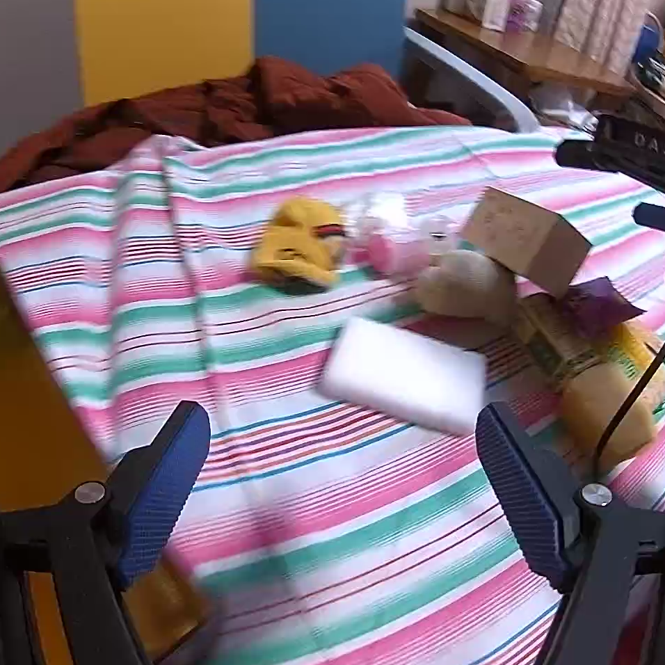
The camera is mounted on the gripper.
1. Using the white foam block at (407, 377) as the origin, is the yellow toy at (300, 247) up or down along the image's vertical axis?
Options: down | up
up
2. Hey, the place where the brown garment at (225, 115) is: how would the white foam block at (407, 377) have to move to get there, in the camera's left/right, up/down and forward/back?
Options: left by 24.4 cm, up by 35.6 cm, forward by 43.4 cm | right by 24.4 cm, up by 35.6 cm, forward by 43.4 cm | right by 24.4 cm, down by 35.6 cm, forward by 43.4 cm | left by 24.4 cm, down by 35.6 cm, forward by 43.4 cm
left by 24.4 cm, up by 35.6 cm, forward by 43.4 cm
3. If the beige box at (525, 237) stays put, which way does the white foam block at (407, 377) go to reach it, right or left?
Options: right | left
right
